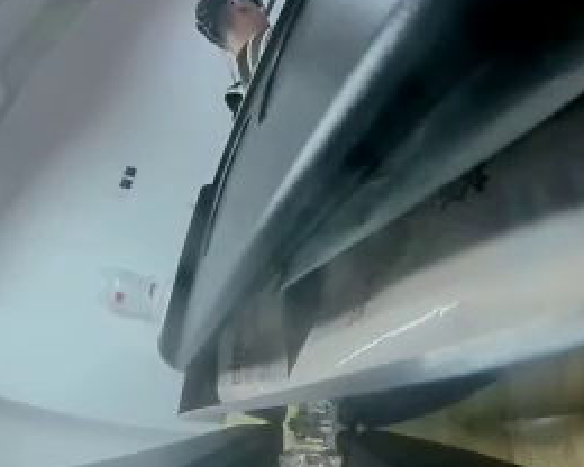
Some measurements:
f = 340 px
<question>What distance separates the spot at (169, 409) from the camera?</question>
<answer>Roughly 3.19 m</answer>
<question>What's the range from the camera to the spot at (113, 254)?</question>
<answer>Roughly 3.38 m</answer>
<question>How far is the spot at (131, 376) from the spot at (113, 254)?</question>
<answer>Roughly 1.27 m</answer>
<question>For this image, is the spot at (135, 380) less than 2 m away from the camera? Answer yes or no.</question>
<answer>No</answer>
<question>How far away does the spot at (131, 376) sit from the point where this was shot?</question>
<answer>Roughly 3.13 m</answer>
